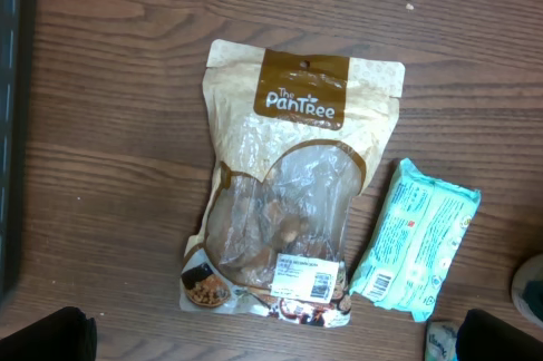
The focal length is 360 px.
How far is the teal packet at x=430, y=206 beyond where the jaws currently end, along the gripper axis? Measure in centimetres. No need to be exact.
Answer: 19 cm.
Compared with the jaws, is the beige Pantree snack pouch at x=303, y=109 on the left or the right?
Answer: Right.
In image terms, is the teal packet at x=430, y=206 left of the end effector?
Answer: No.
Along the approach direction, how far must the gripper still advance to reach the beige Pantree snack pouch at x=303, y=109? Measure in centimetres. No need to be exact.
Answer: 21 cm.
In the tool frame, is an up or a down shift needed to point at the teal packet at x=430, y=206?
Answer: Down.
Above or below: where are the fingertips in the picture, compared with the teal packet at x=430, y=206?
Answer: Below.
